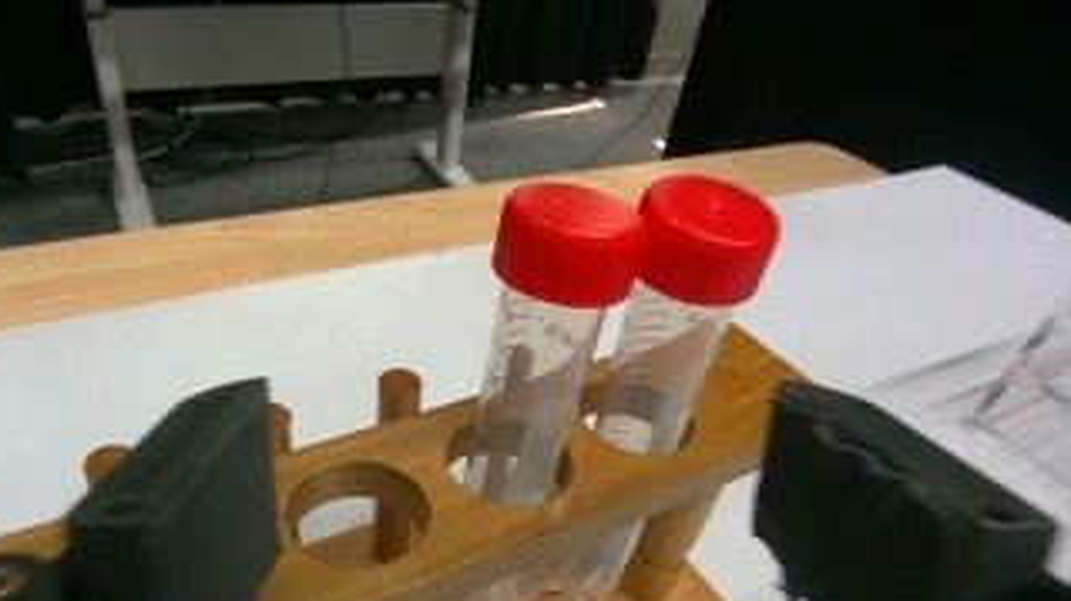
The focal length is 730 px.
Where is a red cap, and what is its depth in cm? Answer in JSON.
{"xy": [572, 229], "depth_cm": 9.9}
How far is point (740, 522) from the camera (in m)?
0.240
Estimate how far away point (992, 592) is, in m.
0.064
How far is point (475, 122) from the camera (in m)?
2.114
